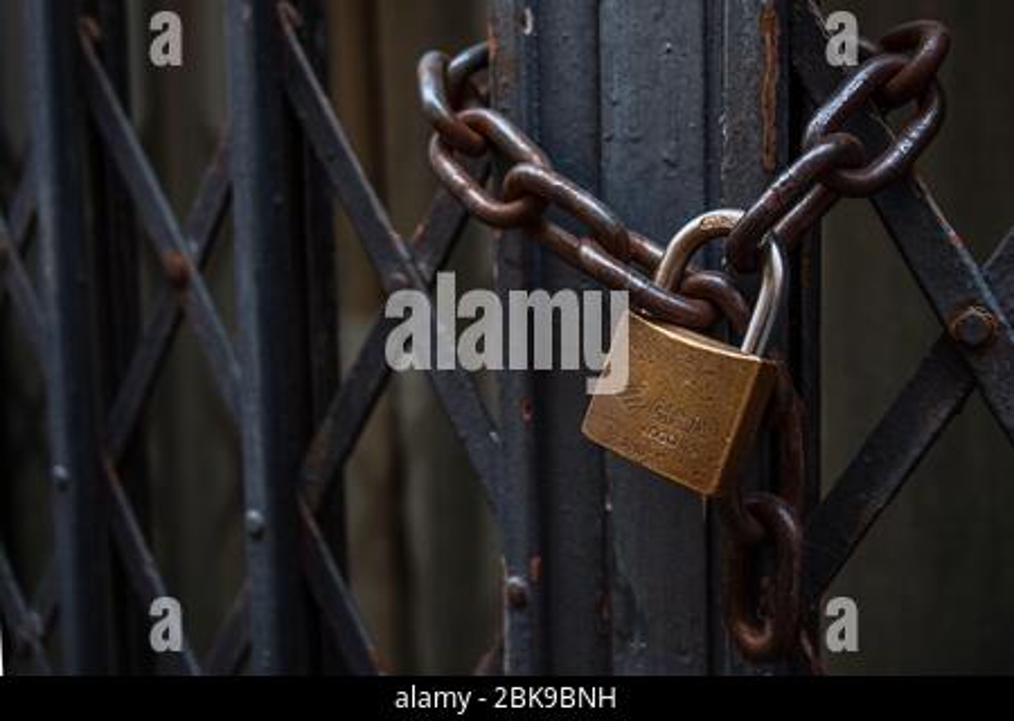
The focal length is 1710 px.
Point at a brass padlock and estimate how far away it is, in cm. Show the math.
Position in the image: (690, 379)
Endpoints: (661, 474), (740, 212)
Size in the image = sqrt((740 - 661)^2 + (474 - 212)^2) = 274 px
Actual size ≈ 7.5 cm
Distance from the camera = focal length * actual size / size in the image = 1710 * 7.5 / 274 = 46.8 cm
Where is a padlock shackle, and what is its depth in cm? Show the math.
Position in the image: (769, 271)
Endpoints: (683, 226), (776, 318)
Size in the image = sqrt((776 - 683)^2 + (318 - 226)^2) = 131 px
Actual size ≈ 3.8 cm
Distance from the camera = focal length * actual size / size in the image = 1710 * 3.8 / 131 = 49.6 cm
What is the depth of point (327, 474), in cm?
68.8
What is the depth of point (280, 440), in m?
0.691
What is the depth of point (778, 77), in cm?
52.8
